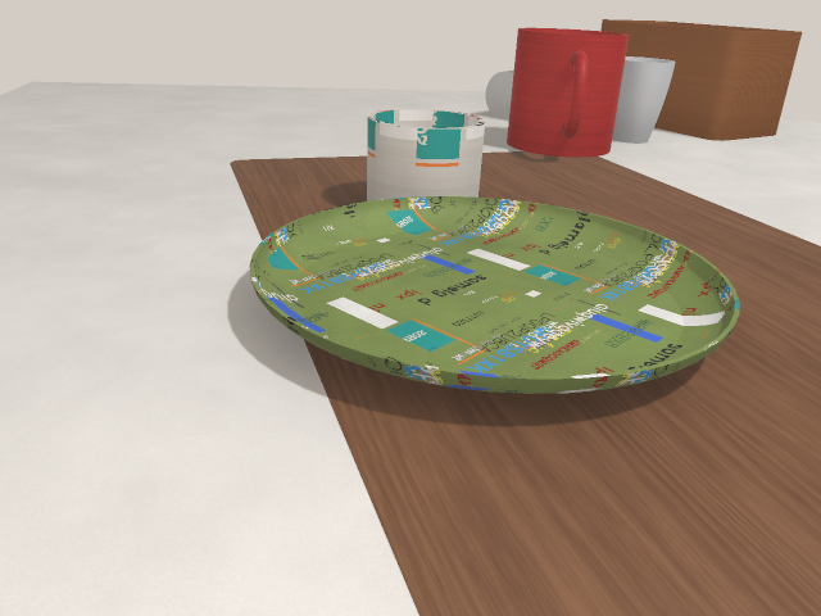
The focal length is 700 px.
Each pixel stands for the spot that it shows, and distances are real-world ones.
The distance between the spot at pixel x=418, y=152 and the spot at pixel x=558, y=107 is 213 mm.
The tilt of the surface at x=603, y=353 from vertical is 90°.
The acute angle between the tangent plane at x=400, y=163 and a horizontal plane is 90°.
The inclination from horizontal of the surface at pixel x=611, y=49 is 90°.
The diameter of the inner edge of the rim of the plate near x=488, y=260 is 186 mm.
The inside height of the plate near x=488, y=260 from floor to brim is 13 mm.
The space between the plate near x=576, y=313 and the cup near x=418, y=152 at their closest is 14 mm.
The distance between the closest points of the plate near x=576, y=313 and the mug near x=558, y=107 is 173 mm.
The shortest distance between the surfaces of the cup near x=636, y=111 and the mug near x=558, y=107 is 15 mm.
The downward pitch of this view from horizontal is 25°.
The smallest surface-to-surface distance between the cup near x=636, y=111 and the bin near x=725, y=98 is 49 mm.
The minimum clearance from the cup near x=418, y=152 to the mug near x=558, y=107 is 123 mm.
